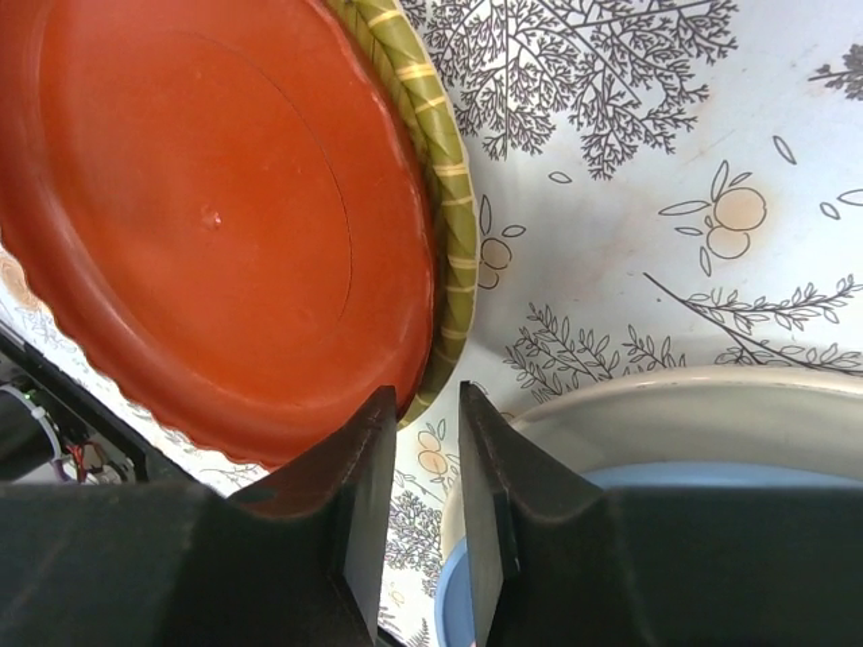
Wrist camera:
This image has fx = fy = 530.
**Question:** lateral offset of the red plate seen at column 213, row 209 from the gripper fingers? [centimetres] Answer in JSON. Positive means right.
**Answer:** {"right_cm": -6.9}

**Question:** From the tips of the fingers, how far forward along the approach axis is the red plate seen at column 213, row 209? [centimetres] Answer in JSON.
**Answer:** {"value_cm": 5.7}

